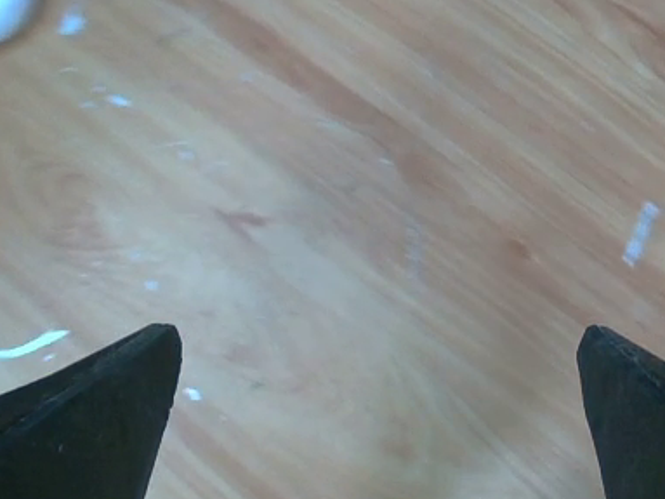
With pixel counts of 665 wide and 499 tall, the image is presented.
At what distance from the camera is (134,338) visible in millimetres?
140

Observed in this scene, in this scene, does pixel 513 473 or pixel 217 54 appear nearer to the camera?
pixel 513 473

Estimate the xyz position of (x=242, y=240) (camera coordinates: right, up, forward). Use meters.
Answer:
(-0.036, 0.003, 0.278)

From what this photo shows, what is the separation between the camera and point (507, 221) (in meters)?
0.262

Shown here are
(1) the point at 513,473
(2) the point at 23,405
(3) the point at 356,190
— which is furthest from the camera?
(3) the point at 356,190

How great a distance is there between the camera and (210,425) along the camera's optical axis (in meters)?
0.270

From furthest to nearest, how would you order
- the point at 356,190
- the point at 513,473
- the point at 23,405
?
1. the point at 356,190
2. the point at 513,473
3. the point at 23,405

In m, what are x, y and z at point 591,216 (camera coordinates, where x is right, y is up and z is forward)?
(0.102, 0.013, 0.257)

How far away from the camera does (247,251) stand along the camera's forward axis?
10.90 inches

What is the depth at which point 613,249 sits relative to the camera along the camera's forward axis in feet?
0.835

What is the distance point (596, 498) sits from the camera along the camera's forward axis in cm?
24.4

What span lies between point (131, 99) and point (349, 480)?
17.9 centimetres

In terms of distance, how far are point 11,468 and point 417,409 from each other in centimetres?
18.5

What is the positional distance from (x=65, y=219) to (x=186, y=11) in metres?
0.101

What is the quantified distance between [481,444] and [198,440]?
11.0 cm

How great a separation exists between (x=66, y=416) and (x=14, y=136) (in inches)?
8.87

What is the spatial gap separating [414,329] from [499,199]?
2.43 inches

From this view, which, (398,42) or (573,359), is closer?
(573,359)

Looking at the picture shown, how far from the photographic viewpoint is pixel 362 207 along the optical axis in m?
0.272

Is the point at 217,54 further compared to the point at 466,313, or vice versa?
the point at 217,54

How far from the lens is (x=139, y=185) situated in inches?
11.32

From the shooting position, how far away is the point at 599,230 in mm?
256

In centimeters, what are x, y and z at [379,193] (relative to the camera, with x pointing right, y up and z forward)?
(1.9, 2.2, 27.2)
